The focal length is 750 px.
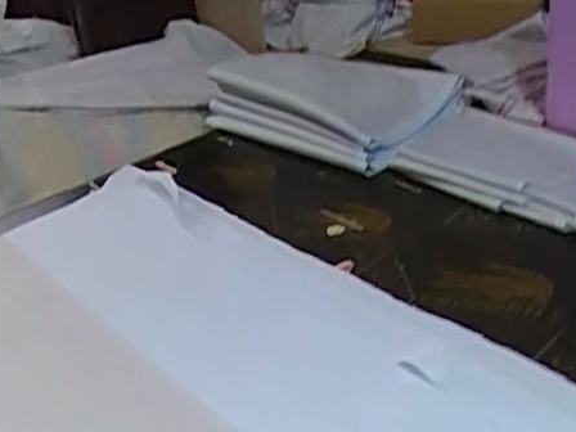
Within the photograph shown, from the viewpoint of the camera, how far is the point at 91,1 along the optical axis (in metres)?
1.251

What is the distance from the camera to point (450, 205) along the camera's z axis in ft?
2.773

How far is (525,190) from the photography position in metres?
0.780

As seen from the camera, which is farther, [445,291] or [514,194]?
[514,194]

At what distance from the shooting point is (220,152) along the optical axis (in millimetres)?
1031

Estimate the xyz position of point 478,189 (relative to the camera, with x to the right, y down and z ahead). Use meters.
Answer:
(0.209, -0.029, 0.818)

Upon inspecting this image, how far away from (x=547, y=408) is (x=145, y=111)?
80.0cm

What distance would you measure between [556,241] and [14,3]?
1131 millimetres

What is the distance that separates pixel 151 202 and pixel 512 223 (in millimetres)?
419

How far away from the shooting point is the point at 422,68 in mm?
1052

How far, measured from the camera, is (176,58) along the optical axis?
3.817 feet

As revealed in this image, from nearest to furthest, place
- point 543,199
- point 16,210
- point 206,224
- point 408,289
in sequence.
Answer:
point 408,289, point 543,199, point 206,224, point 16,210

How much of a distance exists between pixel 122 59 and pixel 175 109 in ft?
0.557

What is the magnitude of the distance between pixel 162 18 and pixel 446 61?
464 mm

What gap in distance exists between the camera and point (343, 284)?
73.4 cm

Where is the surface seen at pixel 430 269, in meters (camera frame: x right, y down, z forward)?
(0.141, 0.053, 0.741)

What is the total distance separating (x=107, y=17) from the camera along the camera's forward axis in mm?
1254

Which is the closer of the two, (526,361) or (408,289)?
(526,361)

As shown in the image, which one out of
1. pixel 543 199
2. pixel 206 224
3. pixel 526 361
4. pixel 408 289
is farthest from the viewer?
pixel 206 224

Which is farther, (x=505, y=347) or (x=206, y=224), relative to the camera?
(x=206, y=224)

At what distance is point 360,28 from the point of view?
4.166 feet

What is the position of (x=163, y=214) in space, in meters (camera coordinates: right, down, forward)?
(-0.148, -0.002, 0.891)

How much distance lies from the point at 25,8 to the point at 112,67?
325 millimetres
